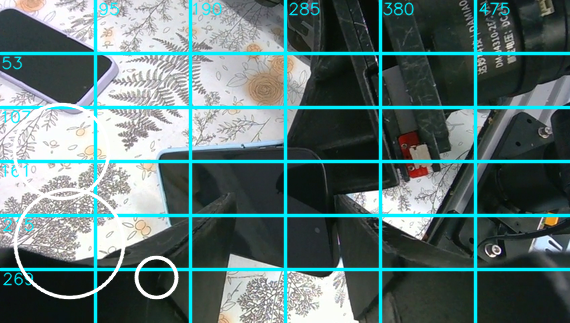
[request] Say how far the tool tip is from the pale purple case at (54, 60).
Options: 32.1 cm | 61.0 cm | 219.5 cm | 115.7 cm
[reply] 32.1 cm
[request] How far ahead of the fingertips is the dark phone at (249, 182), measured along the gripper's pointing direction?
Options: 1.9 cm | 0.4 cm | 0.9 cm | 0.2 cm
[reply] 1.9 cm
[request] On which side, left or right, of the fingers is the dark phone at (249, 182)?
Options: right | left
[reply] left
